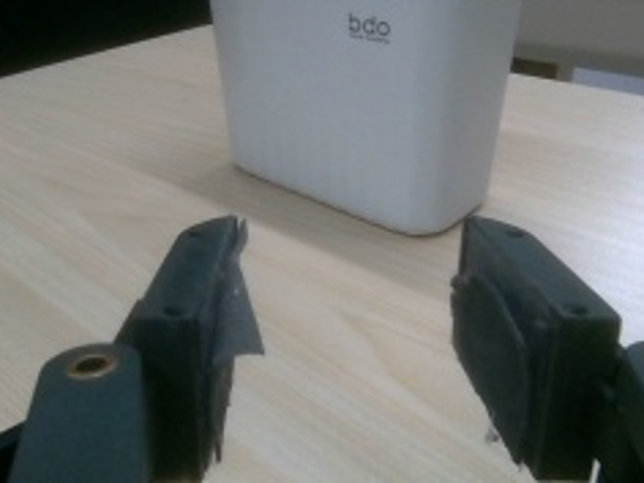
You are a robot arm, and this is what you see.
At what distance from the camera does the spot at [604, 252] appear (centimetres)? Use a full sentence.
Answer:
The spot at [604, 252] is at a depth of 26.7 cm.
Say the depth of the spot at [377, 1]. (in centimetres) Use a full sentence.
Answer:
In this image, the depth of the spot at [377, 1] is roughly 22.5 cm.
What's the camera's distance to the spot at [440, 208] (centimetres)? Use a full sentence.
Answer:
The range from the camera to the spot at [440, 208] is 27.2 cm.
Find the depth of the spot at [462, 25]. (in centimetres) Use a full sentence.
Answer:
From the viewpoint of this photo, the spot at [462, 25] is 22.4 cm away.
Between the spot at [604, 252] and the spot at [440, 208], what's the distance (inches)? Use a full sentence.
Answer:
The distance from the spot at [604, 252] to the spot at [440, 208] is 2.9 in.
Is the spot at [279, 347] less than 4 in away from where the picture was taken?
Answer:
No
